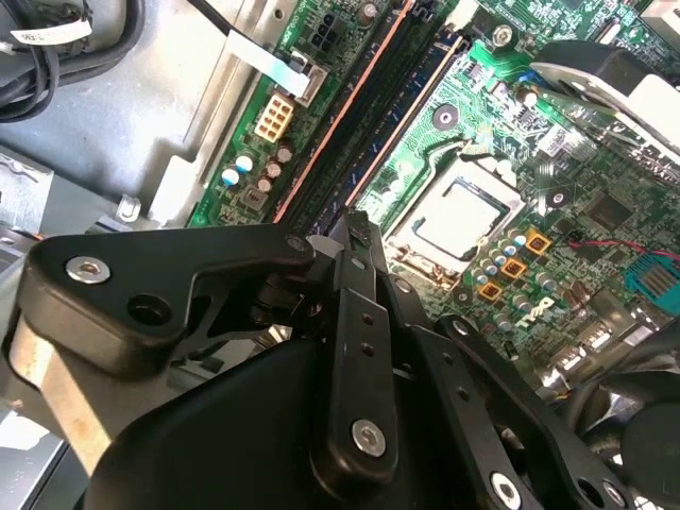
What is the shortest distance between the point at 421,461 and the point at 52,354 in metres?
0.06

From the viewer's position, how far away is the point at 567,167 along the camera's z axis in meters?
0.21

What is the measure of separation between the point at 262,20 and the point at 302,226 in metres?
0.10

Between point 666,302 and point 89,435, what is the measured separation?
25.6 centimetres

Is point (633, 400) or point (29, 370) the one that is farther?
point (633, 400)

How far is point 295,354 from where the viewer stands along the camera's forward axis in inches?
3.26

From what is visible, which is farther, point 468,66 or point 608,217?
point 608,217

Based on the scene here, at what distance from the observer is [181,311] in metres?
0.07

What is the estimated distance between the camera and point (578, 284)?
24.1cm

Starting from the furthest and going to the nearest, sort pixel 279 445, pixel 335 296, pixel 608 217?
pixel 608 217 → pixel 335 296 → pixel 279 445

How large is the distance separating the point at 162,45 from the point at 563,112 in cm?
18.8

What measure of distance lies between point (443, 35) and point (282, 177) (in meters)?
0.09

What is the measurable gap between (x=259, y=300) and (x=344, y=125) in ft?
0.36

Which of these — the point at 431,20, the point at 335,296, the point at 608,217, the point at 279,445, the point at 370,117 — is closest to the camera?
the point at 279,445

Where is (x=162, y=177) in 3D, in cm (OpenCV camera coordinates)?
(-9.5, -4.1, 22.6)

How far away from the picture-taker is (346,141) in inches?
7.66

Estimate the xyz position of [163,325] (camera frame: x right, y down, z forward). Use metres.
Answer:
(-0.029, 0.012, 0.068)

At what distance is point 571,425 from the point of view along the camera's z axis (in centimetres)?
21.4

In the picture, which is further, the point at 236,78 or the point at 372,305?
the point at 236,78

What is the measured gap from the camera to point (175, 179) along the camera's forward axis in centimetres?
21.5

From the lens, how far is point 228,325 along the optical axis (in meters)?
0.10

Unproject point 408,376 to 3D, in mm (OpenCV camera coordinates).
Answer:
(15, 27, 91)

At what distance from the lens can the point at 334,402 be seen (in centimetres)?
6.6
